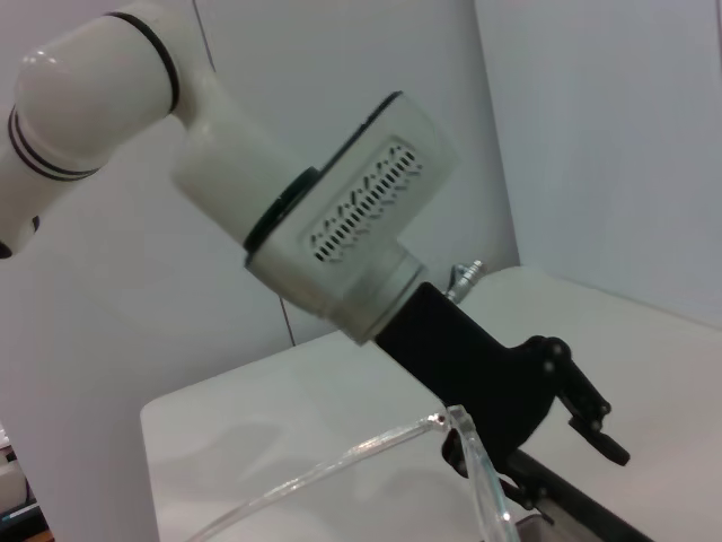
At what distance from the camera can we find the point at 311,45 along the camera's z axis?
0.896 meters

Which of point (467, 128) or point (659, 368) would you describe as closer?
point (659, 368)

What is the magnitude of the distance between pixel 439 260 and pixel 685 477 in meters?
0.558

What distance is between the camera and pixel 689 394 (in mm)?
646

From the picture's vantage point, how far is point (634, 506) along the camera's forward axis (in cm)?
51.9

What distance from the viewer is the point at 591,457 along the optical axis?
58.5 centimetres

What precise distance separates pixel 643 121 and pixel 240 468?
1.830ft

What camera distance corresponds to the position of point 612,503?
0.529 metres

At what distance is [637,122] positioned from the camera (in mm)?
752

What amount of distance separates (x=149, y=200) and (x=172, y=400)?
257 mm

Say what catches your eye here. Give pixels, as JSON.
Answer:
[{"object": "clear glasses", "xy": [476, 461]}]

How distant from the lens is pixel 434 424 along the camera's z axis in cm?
68.1

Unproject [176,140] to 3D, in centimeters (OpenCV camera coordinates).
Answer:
(-24.6, -16.9, 87.8)

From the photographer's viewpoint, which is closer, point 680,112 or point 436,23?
point 680,112

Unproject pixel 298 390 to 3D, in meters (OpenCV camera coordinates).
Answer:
(-0.084, 0.140, 0.815)

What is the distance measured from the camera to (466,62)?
98.5 cm

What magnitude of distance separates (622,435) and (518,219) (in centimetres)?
47.8
